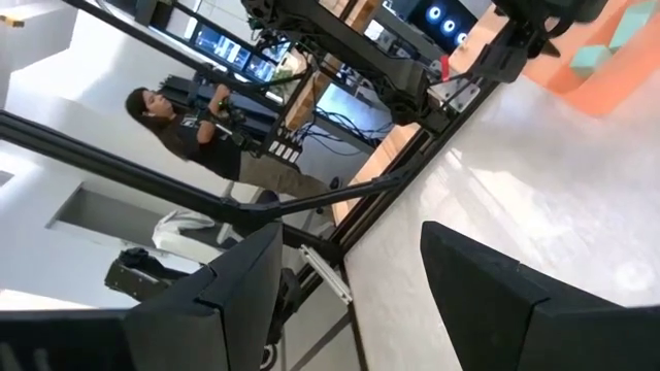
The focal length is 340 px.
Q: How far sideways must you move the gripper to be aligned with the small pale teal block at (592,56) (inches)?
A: 11.9 in to the right
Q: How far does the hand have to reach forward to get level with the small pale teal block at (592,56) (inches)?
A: 12.7 in
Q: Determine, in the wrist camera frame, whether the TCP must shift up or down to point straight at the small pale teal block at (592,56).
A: up
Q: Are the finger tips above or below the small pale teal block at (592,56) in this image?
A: below
